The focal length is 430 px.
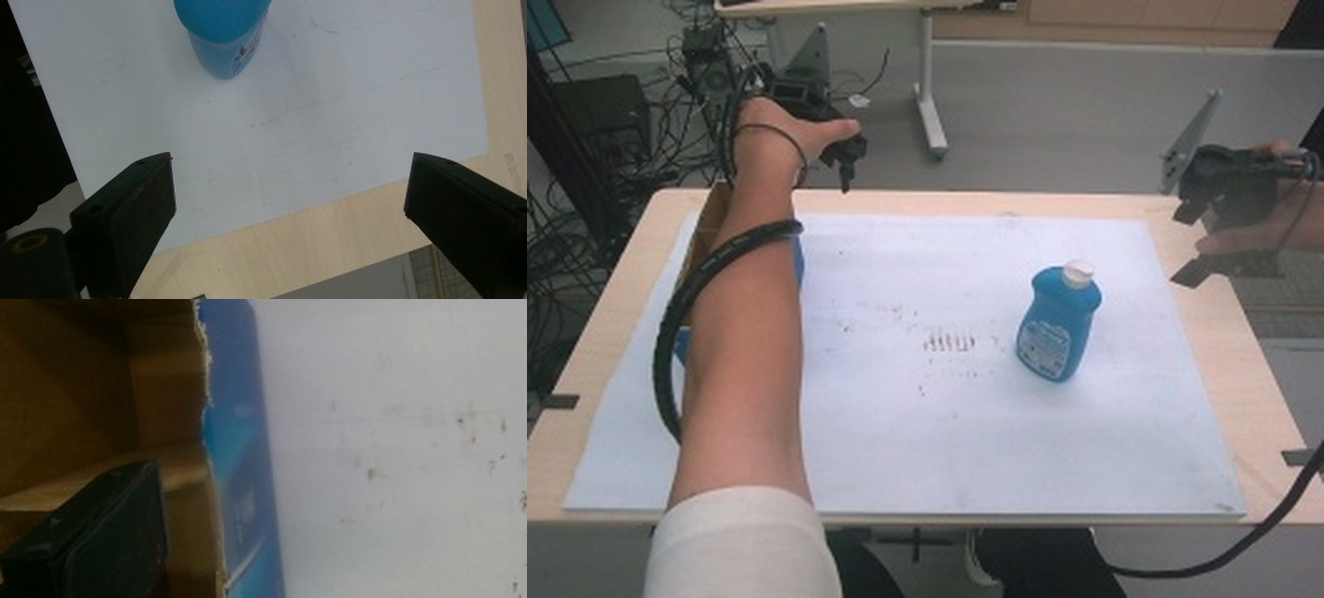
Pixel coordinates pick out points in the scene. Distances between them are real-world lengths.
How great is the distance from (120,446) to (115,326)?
85mm

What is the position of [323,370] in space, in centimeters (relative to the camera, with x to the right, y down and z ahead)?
(4.5, -5.7, 31.5)

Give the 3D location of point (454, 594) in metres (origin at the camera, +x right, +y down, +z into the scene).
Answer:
(0.150, 0.115, 0.322)

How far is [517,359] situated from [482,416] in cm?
4.8

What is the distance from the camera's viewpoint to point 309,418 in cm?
32.1

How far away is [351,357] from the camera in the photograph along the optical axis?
31.1 cm

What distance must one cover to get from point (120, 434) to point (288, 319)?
0.144 m

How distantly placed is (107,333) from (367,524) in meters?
0.229

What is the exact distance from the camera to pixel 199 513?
1.109ft

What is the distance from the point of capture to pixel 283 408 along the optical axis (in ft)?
1.060

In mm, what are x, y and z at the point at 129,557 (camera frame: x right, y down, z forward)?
(-24, 20, 81)

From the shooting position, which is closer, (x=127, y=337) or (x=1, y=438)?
(x=1, y=438)

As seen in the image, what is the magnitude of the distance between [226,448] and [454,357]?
0.201 metres

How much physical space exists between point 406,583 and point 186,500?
0.600 ft

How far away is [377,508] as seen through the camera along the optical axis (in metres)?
0.322

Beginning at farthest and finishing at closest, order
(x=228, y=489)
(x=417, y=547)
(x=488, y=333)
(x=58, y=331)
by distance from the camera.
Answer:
1. (x=417, y=547)
2. (x=488, y=333)
3. (x=58, y=331)
4. (x=228, y=489)

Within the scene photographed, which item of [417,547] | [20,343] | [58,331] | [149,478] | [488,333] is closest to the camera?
[149,478]

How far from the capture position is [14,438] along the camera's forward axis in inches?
8.15

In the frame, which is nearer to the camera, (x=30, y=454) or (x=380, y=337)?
(x=30, y=454)

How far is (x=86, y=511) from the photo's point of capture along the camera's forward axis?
74 millimetres

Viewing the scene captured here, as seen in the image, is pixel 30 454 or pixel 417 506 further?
pixel 417 506

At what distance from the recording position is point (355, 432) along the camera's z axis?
0.317m

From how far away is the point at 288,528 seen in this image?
335mm
